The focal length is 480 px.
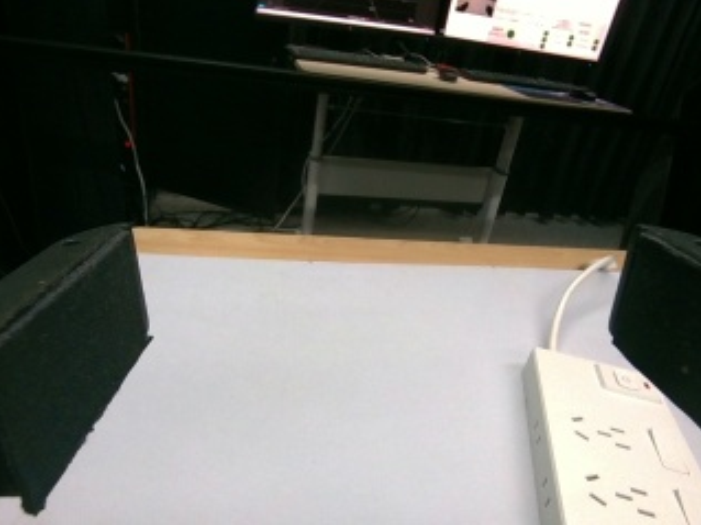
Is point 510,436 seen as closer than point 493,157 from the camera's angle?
Yes

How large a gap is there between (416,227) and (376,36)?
909 mm

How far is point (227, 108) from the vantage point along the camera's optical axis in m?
2.055

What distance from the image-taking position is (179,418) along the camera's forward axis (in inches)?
11.26

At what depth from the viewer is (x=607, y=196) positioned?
9.160 feet

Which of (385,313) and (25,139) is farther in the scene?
(25,139)

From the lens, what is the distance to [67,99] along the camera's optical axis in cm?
138.0

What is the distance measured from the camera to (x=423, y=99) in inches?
50.62

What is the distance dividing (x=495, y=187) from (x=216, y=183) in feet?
4.083

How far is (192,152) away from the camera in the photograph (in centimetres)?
214.3

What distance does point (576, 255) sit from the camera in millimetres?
616

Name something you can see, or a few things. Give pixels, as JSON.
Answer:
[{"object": "monitors", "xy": [451, 9]}]

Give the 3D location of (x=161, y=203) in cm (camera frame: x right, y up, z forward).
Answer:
(-91.8, 28.8, 230.1)

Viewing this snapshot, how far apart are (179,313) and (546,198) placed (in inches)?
106.68

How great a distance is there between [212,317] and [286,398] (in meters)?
0.107

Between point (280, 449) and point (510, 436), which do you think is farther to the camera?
point (510, 436)

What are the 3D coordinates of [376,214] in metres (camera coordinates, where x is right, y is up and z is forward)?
(0.134, 0.247, 2.453)

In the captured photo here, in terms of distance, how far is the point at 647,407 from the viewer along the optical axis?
0.320 meters
